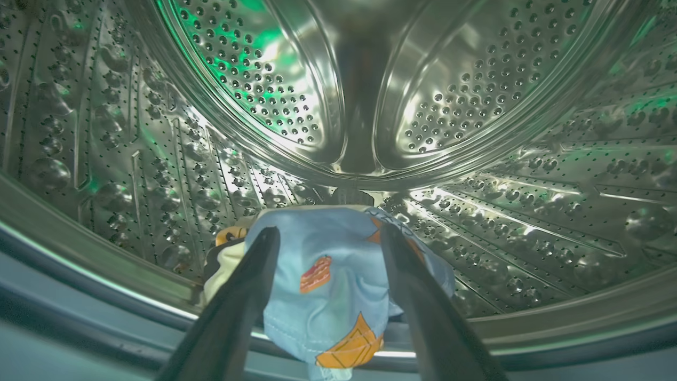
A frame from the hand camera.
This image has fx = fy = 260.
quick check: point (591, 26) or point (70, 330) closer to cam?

Looks like point (70, 330).

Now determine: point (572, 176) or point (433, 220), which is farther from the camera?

I'd go with point (433, 220).

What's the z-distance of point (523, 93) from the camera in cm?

I'd say 27.0 cm.

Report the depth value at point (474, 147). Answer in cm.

I'd estimate 31.1 cm.

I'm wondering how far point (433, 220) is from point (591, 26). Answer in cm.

That's roughly 23.8 cm.

